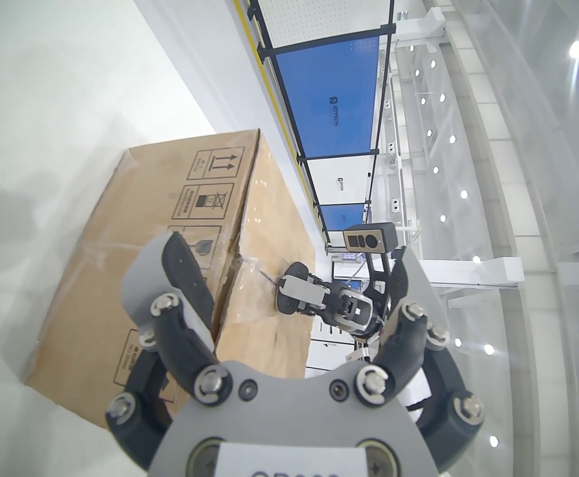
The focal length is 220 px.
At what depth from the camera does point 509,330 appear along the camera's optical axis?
4.159 m

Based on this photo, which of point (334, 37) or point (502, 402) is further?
point (502, 402)

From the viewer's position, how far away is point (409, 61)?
621.2 cm

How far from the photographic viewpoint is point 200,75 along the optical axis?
1.147m

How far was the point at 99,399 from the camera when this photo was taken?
12.2cm

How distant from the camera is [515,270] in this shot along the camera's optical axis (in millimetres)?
3997

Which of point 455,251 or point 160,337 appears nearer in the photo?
point 160,337

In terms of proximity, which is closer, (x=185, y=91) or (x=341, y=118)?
(x=185, y=91)

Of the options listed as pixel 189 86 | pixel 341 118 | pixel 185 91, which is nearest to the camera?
pixel 185 91

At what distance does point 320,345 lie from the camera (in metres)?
2.939

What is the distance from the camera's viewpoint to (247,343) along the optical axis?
174 mm

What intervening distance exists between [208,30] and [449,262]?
596.3 cm

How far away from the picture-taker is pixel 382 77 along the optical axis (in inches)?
75.58

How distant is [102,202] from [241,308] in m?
0.171

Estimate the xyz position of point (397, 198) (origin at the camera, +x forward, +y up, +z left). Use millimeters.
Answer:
(6098, 1148, -2951)

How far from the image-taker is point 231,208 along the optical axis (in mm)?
158

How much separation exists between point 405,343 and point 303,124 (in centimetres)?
273.7

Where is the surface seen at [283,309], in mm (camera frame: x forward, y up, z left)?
(223, -73, 10)

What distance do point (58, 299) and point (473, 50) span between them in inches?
305.22

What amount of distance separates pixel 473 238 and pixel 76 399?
21.884 ft

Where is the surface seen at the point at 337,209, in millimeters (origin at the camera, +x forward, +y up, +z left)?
(4040, 552, -820)

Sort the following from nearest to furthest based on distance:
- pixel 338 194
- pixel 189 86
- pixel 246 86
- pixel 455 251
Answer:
pixel 189 86 < pixel 246 86 < pixel 338 194 < pixel 455 251
